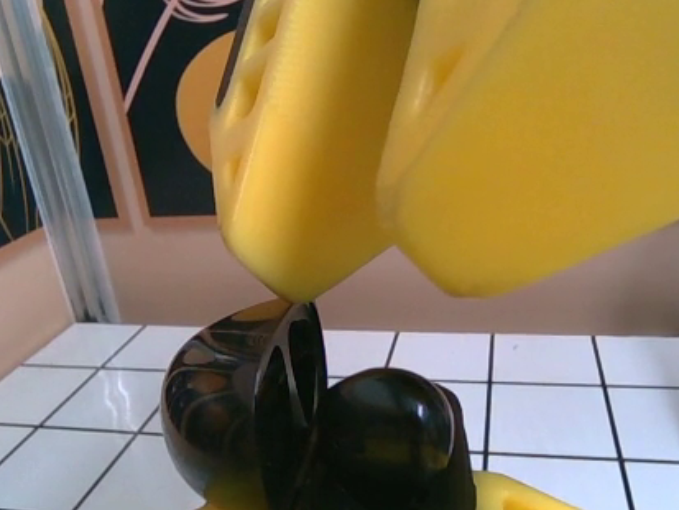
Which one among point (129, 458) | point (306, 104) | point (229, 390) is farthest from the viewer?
point (129, 458)

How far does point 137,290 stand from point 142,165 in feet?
0.548

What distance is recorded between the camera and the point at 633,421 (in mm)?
507

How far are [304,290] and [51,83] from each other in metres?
0.773

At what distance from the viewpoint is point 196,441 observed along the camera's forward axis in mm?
70

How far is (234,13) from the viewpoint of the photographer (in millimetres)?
691

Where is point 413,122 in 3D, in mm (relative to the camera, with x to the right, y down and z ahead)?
(7, -12, 59)

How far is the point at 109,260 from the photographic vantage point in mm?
845

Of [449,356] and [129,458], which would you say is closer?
[129,458]

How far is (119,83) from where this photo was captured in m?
0.751

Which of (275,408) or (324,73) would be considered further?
(324,73)

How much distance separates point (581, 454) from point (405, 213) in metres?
0.484

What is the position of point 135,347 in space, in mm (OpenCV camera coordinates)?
(-222, 102, 722)

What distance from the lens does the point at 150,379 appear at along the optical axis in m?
0.658

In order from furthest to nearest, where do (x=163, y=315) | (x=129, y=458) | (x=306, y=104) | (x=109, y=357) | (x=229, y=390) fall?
(x=163, y=315) > (x=109, y=357) > (x=129, y=458) > (x=306, y=104) > (x=229, y=390)

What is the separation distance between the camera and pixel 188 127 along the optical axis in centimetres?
75.2

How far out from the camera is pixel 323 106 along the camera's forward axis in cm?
9.4

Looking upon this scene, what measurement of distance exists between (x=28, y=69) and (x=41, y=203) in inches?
6.01

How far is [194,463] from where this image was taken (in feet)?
0.232

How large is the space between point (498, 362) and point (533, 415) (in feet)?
0.291

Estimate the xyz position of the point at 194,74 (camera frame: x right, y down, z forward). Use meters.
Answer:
(-0.157, -0.197, 0.727)

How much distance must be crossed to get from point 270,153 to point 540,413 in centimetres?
50.2

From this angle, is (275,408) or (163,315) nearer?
(275,408)
